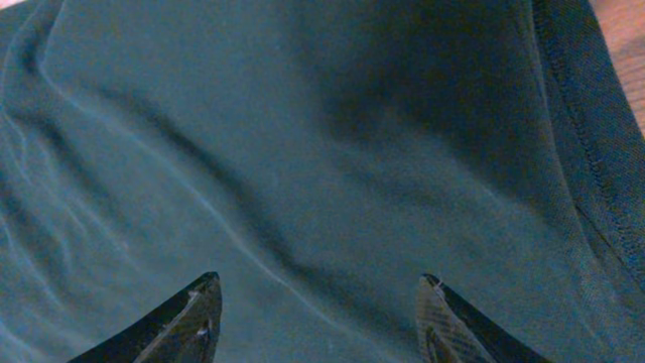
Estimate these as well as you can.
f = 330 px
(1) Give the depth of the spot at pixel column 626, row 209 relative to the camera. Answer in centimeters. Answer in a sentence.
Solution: The camera is separated from the spot at pixel column 626, row 209 by 13.3 centimetres.
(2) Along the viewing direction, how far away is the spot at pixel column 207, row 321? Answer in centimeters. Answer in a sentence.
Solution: The z-distance from the camera to the spot at pixel column 207, row 321 is 8.3 centimetres.
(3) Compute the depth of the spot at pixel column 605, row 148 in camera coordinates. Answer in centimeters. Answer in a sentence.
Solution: Along the camera's viewing axis, the spot at pixel column 605, row 148 is 13.3 centimetres out.
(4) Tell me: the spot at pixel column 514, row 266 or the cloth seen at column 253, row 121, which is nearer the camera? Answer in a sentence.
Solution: Of the spot at pixel column 514, row 266 and the cloth seen at column 253, row 121, the one in front from the camera's view is the spot at pixel column 514, row 266.
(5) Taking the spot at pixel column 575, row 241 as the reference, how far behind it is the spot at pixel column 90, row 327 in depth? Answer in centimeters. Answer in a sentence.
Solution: From the camera, the spot at pixel column 90, row 327 is more distant than the spot at pixel column 575, row 241 by 11.1 centimetres.
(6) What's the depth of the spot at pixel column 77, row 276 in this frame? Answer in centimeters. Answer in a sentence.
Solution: In this image, the depth of the spot at pixel column 77, row 276 is roughly 24.9 centimetres.
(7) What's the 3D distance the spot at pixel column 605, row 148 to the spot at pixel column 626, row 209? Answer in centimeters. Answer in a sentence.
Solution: The spot at pixel column 605, row 148 and the spot at pixel column 626, row 209 are 2.6 centimetres apart.
